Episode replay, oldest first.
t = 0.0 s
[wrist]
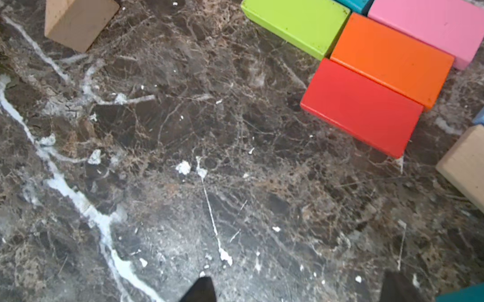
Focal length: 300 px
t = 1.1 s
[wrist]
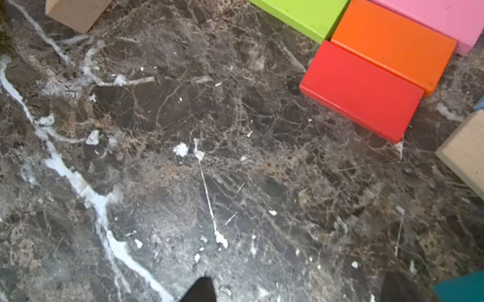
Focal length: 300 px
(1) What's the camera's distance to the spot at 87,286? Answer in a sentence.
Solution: I'd estimate 214 mm.
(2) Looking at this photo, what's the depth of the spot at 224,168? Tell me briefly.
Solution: About 188 mm from the camera.
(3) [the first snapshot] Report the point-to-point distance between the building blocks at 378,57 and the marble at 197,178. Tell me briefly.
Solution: Straight line: 127 mm.
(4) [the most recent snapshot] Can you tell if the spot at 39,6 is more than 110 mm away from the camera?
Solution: Yes.
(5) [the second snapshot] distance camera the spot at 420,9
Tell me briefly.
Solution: Estimated at 140 mm.
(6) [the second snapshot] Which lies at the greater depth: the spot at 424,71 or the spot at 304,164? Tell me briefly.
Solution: the spot at 304,164
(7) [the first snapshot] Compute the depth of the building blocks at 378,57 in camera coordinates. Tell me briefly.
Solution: Close to 149 mm.
